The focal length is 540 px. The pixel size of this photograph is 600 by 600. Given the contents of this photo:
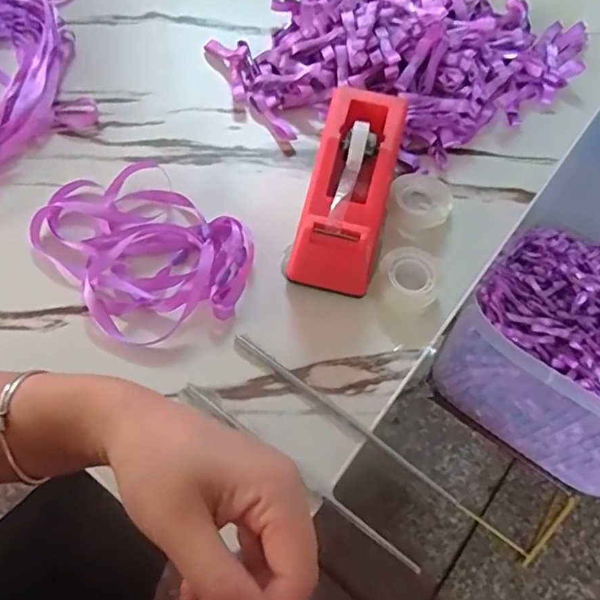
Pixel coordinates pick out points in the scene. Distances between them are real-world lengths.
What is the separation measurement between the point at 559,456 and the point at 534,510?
41.9 cm

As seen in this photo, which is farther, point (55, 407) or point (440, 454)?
point (440, 454)

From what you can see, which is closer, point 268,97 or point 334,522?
point 268,97

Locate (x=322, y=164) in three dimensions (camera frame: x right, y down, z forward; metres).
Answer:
(0.016, -0.098, 0.391)

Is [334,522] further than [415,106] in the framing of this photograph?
Yes

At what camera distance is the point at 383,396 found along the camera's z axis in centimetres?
37.4

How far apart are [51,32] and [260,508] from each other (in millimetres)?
510

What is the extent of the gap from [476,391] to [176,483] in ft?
2.10

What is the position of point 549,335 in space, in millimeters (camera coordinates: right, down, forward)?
(365, 52, 792)

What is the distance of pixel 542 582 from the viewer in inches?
39.39

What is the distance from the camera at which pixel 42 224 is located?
0.41 m

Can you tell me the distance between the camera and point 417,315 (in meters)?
0.40

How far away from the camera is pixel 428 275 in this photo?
401 millimetres

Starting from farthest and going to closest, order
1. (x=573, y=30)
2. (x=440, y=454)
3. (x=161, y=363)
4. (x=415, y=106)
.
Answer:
(x=440, y=454)
(x=573, y=30)
(x=415, y=106)
(x=161, y=363)

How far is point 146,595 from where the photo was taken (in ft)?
1.58

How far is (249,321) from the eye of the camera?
0.39m

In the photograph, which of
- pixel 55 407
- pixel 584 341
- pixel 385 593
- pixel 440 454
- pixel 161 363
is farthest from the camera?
pixel 440 454

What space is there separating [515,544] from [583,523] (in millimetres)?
156

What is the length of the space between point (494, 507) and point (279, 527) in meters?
0.99

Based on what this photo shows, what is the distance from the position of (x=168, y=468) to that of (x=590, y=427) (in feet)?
2.27

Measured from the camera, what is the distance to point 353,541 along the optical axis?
3.245 ft

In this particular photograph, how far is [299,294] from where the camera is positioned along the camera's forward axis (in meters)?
0.41

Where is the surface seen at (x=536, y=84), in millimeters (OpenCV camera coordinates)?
(232, -211, 534)
